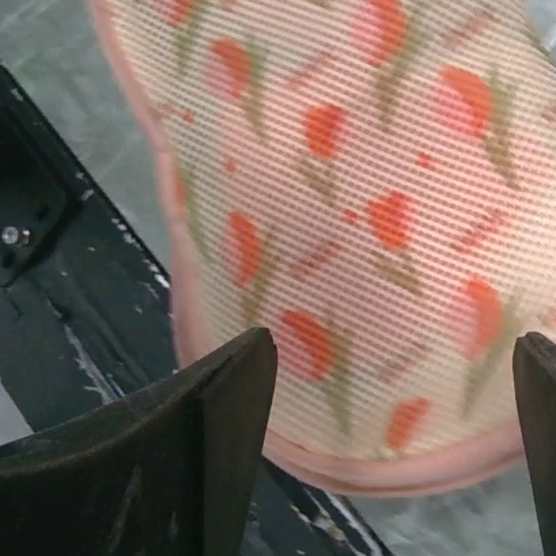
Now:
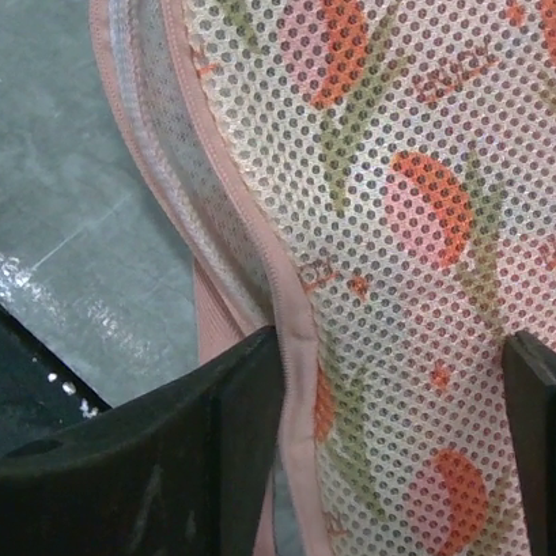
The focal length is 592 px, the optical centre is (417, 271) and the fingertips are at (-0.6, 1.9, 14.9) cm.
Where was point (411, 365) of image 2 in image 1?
[216, 162]
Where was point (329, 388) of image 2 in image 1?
[179, 182]
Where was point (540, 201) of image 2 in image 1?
[289, 51]
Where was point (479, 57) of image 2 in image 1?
out of view
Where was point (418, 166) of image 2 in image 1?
[224, 47]
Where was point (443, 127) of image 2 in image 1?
[236, 21]
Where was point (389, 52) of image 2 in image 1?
out of view
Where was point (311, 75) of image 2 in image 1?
[170, 11]
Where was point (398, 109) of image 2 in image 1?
[213, 18]
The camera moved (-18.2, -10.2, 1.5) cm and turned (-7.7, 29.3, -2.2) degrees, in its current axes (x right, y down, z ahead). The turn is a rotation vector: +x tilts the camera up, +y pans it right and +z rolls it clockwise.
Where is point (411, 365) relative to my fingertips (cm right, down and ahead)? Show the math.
In image 1: (216, 162)
Lens distortion: small
With the camera's turn undone = (216, 162) rotated by (7.7, -29.3, 2.2) degrees = (-257, -11)
Disparity in x = -257 - 411 = -668 px
Pixels from centre = -257 - 417 = -674 px
Depth = (focal length × move right - pixels from centre × move ahead) / disparity = (592 × (-18.2) - (-674) × 1.5) / (-668) = (-10774.4 - (-1011)) / (-668) = -9763.4 / (-668) = 14.6 cm
Right of the camera = (x - centre x) × depth / focal length = (411 - 417) × 14.6 / 592 = -0.1 cm
Down from the camera = (y - centre y) × depth / focal length = (365 - 271) × 14.6 / 592 = 2.3 cm
Offset = (right, down, depth) - fingertips = (-0.1, 2.3, 14.6) - (-0.6, 1.9, 14.9) = (0.5, 0.4, -0.3) cm
Would the fingertips close on that exact spot? yes
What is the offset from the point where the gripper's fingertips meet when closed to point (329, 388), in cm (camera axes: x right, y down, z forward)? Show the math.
In image 1: (179, 182)
Lens distortion: small
With the camera's turn undone = (179, 182) rotated by (7.7, -29.3, 2.2) degrees = (-336, 8)
Disparity in x = -336 - 329 = -665 px
Pixels from centre = -336 - 417 = -753 px
Depth = (focal length × move right - pixels from centre × move ahead) / disparity = (592 × (-18.2) - (-753) × 1.5) / (-665) = (-10774.4 - (-1129.5)) / (-665) = -9644.9 / (-665) = 14.5 cm
Right of the camera = (x - centre x) × depth / focal length = (329 - 417) × 14.5 / 592 = -2.2 cm
Down from the camera = (y - centre y) × depth / focal length = (388 - 271) × 14.5 / 592 = 2.9 cm
Offset = (right, down, depth) - fingertips = (-2.2, 2.9, 14.5) - (-0.6, 1.9, 14.9) = (-1.6, 1.0, -0.4) cm
Would the fingertips close on that exact spot? yes
